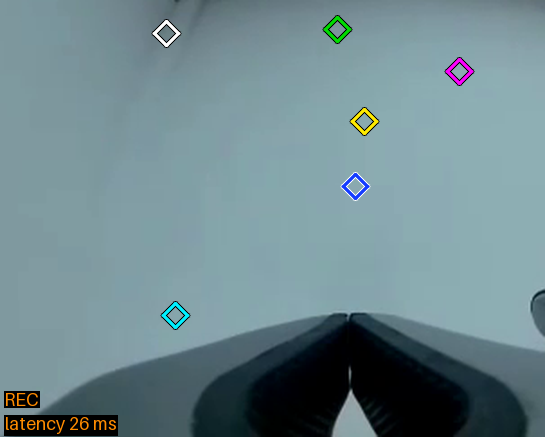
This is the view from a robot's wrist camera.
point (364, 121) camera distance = 739 millimetres.
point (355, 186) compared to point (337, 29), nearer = Point (355, 186).
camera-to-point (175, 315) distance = 773 millimetres.
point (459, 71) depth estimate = 678 millimetres.
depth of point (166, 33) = 1140 millimetres.
